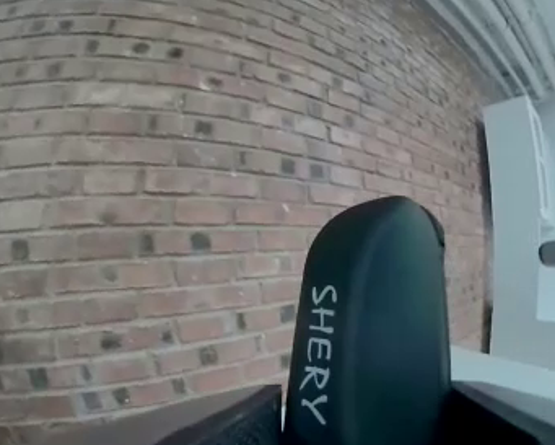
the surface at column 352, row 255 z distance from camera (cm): 9
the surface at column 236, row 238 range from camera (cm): 55
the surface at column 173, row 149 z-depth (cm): 52
